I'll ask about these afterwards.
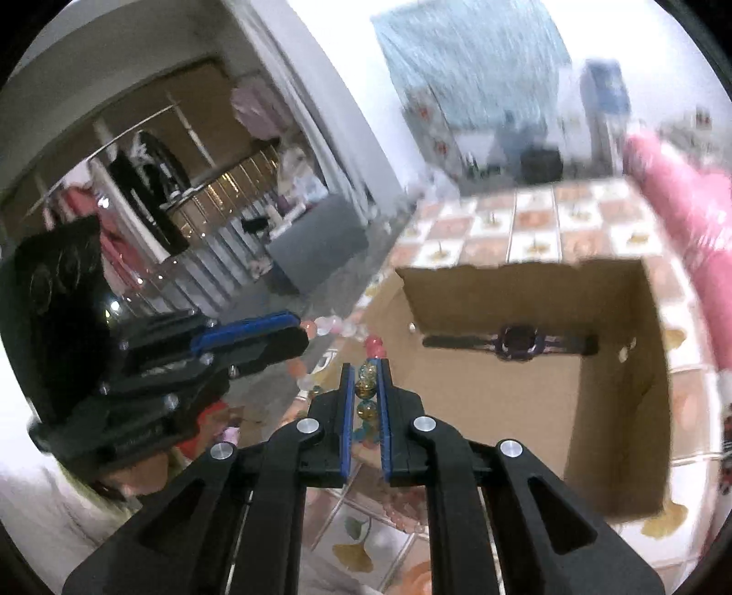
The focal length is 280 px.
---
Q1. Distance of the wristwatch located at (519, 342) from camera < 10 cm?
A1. No

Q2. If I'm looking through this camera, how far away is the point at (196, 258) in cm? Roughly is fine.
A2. 215

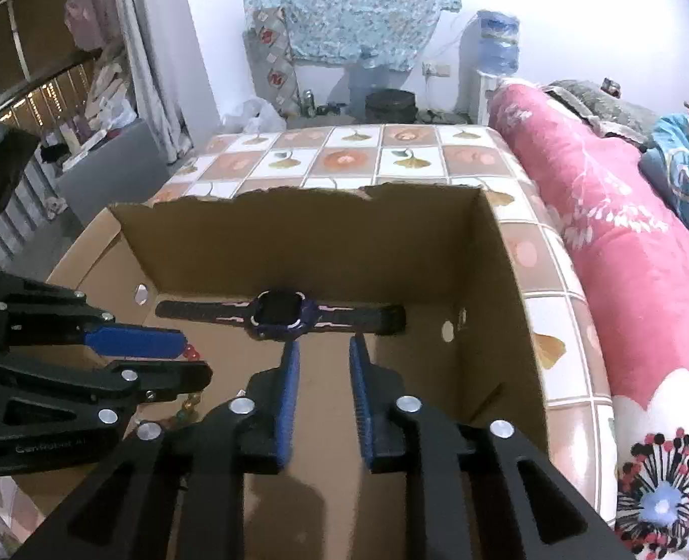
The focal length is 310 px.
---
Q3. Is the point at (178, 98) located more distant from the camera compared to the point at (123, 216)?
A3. Yes

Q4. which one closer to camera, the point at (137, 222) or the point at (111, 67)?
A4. point at (137, 222)

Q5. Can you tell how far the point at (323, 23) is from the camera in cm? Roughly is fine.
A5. 142

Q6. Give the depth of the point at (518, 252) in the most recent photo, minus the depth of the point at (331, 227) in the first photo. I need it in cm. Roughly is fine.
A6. -139

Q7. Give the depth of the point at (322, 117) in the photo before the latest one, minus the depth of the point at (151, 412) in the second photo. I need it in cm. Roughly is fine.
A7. 132

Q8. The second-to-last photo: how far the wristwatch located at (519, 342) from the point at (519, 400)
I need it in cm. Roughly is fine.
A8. 7

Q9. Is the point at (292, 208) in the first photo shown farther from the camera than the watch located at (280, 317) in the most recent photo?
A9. Yes

